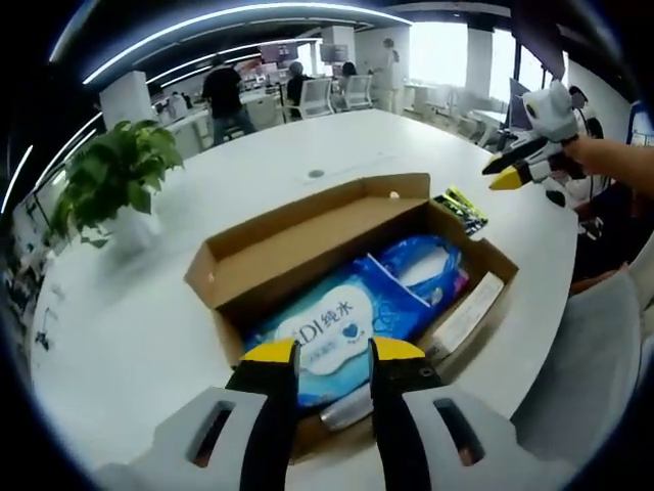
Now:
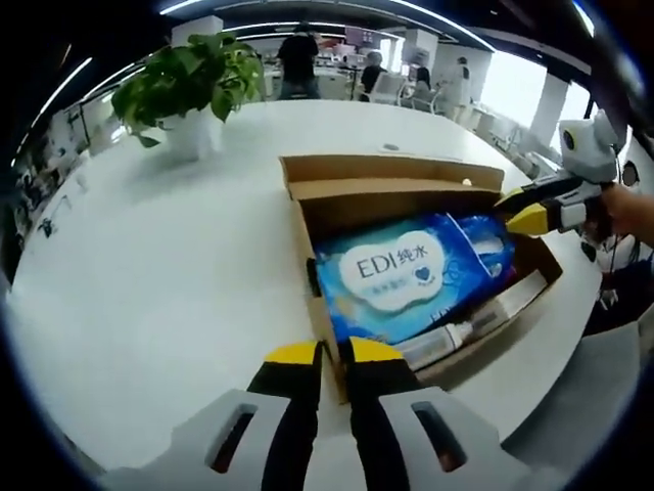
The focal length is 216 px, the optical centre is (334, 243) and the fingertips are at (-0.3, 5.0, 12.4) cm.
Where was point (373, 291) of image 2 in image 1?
[309, 360]
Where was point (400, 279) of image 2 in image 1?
[329, 343]
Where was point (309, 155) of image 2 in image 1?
[230, 228]
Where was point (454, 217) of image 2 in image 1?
[376, 255]
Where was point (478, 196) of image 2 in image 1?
[404, 216]
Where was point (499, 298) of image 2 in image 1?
[440, 330]
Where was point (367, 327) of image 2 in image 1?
[311, 392]
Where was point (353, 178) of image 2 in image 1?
[277, 233]
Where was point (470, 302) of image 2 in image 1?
[411, 339]
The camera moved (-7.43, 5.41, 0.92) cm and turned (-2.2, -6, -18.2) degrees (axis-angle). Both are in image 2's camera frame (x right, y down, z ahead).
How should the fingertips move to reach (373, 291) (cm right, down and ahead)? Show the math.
Match in image 1: (309, 360)
Lens distortion: too large to triangulate
Estimated depth ≈ 18.7 cm
Right of the camera ≈ 3.5 cm
Down from the camera ≈ 4.3 cm
Offset = (right, down, depth) - fingertips = (3.5, 4.3, 18.7) - (-0.3, 5.0, 12.4) = (3.8, -0.7, 6.3) cm
Is that point where the fingertips would close? no
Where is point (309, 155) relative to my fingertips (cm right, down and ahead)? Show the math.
Match in image 1: (230, 228)
Lens distortion: too large to triangulate
Estimated depth ≈ 30.6 cm
Right of the camera ≈ -3.9 cm
Down from the camera ≈ -13.3 cm
Offset = (right, down, depth) - fingertips = (-3.9, -13.3, 30.6) - (-0.3, 5.0, 12.4) = (-3.6, -18.3, 18.2) cm
Is that point where the fingertips would close? no
